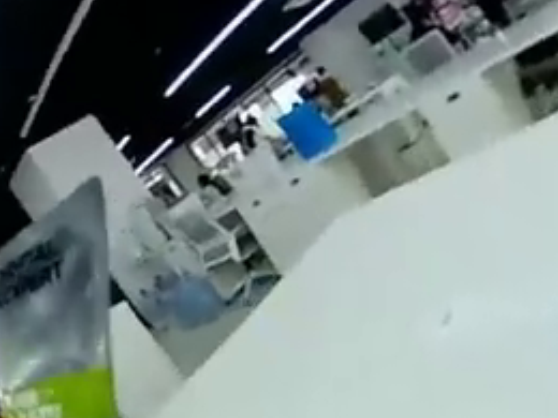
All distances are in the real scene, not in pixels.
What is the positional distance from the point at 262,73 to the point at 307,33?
818mm

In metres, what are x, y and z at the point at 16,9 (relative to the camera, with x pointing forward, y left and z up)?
(2.544, 1.693, 1.481)

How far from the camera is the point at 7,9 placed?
8.139ft

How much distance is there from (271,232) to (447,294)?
268.9cm

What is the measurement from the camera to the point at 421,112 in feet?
7.270

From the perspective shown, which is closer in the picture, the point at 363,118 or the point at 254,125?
the point at 363,118

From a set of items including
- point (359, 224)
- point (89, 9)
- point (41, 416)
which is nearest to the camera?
point (41, 416)

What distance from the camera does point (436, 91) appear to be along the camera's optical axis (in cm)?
222.7

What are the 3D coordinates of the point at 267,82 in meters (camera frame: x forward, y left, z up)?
(5.669, 0.090, 1.621)

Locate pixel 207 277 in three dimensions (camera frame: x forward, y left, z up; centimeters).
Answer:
(374.8, 60.4, -58.0)

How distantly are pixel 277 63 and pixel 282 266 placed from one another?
3386 mm

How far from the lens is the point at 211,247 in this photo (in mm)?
3636

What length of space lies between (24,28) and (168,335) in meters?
2.892

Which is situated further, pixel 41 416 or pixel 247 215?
pixel 247 215

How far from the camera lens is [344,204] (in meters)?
2.851

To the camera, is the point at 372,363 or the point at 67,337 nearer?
the point at 67,337

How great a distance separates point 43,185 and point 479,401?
15.591ft

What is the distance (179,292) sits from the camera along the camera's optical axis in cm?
364.9

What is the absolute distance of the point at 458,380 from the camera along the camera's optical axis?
1.232 feet

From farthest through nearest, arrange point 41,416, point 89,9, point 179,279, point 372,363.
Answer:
point 179,279
point 89,9
point 372,363
point 41,416

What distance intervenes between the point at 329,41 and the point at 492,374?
18.507 ft

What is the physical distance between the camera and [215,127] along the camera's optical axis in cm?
568.7

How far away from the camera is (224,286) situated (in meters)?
3.765
